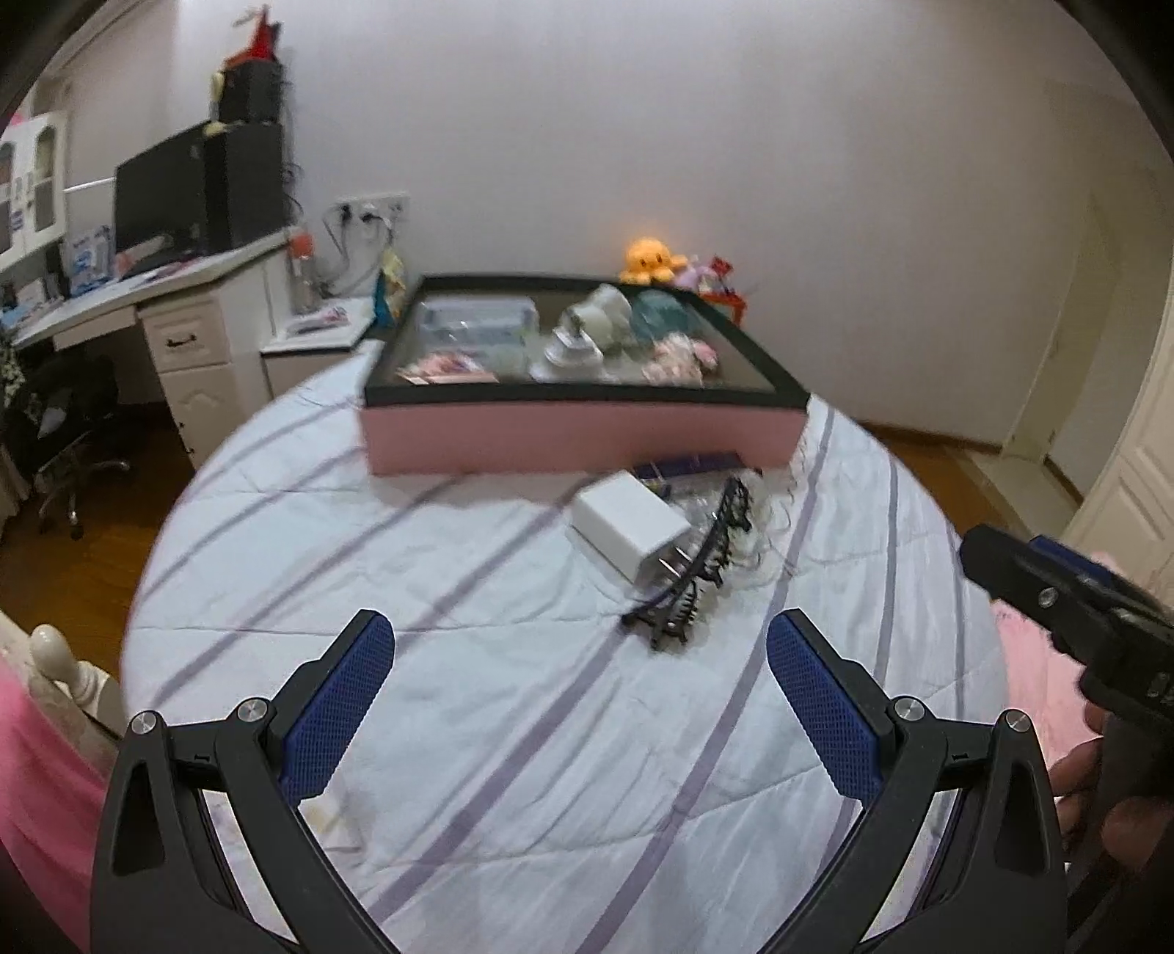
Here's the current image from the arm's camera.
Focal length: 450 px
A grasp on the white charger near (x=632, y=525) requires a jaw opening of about 5 cm.
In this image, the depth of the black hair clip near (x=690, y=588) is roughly 20 cm.
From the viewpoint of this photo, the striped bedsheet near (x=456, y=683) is 16 cm away.
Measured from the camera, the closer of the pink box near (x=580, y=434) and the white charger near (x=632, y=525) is the white charger.
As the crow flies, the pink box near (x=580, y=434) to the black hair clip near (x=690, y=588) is 11 cm.
